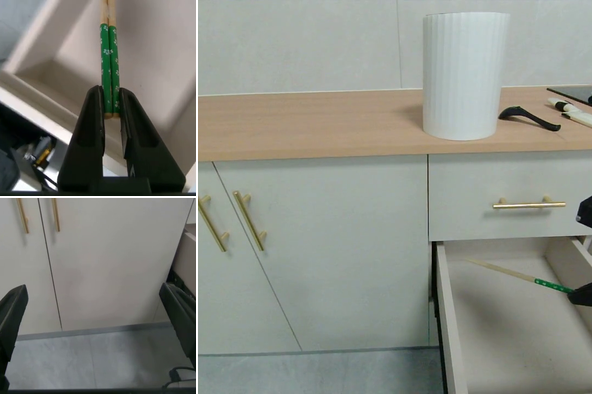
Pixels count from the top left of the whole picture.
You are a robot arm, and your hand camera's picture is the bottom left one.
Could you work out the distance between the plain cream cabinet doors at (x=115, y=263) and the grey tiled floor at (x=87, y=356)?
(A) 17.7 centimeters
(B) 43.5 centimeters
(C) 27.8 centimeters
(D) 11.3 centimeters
B
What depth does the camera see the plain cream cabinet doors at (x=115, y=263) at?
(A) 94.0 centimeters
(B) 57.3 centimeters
B
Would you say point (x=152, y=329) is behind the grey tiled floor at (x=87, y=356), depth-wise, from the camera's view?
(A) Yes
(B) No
A
